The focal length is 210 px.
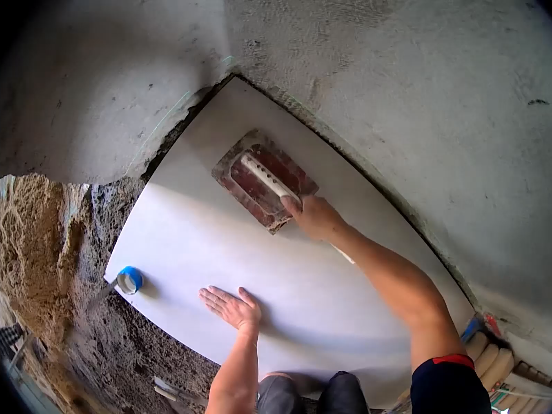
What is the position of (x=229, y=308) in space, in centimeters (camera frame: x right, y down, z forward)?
(-12.7, 26.9, 51.1)

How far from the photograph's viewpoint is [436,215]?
1.272 feet

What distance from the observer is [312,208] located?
1.294 feet

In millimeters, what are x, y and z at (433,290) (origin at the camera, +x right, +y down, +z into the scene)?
(251, 134, 252)

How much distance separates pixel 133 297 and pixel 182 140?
49.0 cm

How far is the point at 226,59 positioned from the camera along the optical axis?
41.1 centimetres

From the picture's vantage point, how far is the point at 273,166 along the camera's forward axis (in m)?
0.468

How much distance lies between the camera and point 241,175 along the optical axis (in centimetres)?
47.1

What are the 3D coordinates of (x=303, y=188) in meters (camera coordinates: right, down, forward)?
(0.062, -0.042, 0.480)

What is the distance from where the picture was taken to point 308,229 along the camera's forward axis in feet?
1.272

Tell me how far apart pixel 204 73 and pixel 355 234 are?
46.4 cm

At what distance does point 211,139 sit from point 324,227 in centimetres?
39.1

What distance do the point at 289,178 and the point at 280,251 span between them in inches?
7.47

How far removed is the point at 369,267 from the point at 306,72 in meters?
0.353

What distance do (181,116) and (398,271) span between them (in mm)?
598

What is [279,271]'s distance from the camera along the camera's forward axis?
532 mm

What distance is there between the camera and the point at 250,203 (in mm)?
479

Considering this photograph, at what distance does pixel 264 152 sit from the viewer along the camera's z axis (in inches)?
18.80
